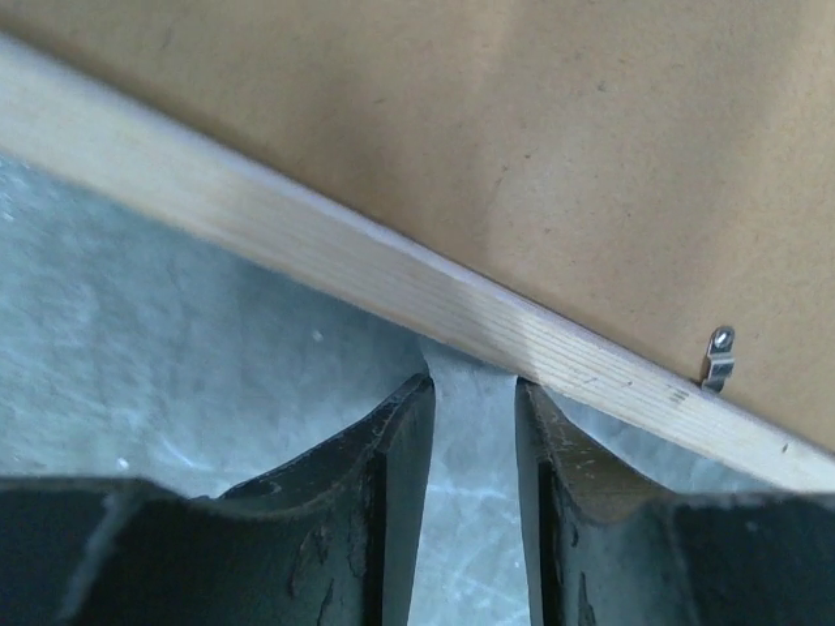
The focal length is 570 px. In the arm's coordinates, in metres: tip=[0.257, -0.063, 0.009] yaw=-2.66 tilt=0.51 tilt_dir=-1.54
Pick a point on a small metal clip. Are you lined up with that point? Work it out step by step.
Small metal clip: at (720, 359)
Going straight down, the gripper lands at: (467, 372)
Gap right in the picture: about 0.080 m
Gap up in the picture: about -0.005 m, after correcting for the viewing angle (in raw pixels, the point is above the landing spot)
Picture right, in the arm's axes = (cos(yaw), sin(yaw)) = (cos(-2.66), sin(-2.66)) = (-0.886, -0.463)
Picture up, in the arm's axes = (-sin(yaw), cos(yaw)) = (0.463, -0.886)
Move = gap right * picture right + gap up * picture up = 0.080 * (-0.886, -0.463) + (-0.005) * (0.463, -0.886) = (-0.073, -0.033) m
New position = tip + move = (0.257, -0.063) + (-0.073, -0.033) = (0.184, -0.096) m
Length of the move = sqrt((-0.073)^2 + (-0.033)^2) = 0.080 m
Lined up (within 0.02 m)? 0.080 >= 0.02, so no
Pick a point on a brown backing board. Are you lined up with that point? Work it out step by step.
Brown backing board: at (758, 166)
Going straight down, the gripper lands at: (467, 372)
Gap right in the picture: about 0.077 m
Gap up in the picture: about 0.054 m
Picture right, in the arm's axes = (cos(yaw), sin(yaw)) = (cos(-2.66), sin(-2.66)) = (-0.886, -0.463)
Picture up, in the arm's axes = (-sin(yaw), cos(yaw)) = (0.463, -0.886)
Move = gap right * picture right + gap up * picture up = 0.077 * (-0.886, -0.463) + 0.054 * (0.463, -0.886) = (-0.043, -0.083) m
New position = tip + move = (0.257, -0.063) + (-0.043, -0.083) = (0.214, -0.146) m
Length of the move = sqrt((-0.043)^2 + (-0.083)^2) = 0.093 m
Lined up (within 0.02 m)? 0.093 >= 0.02, so no
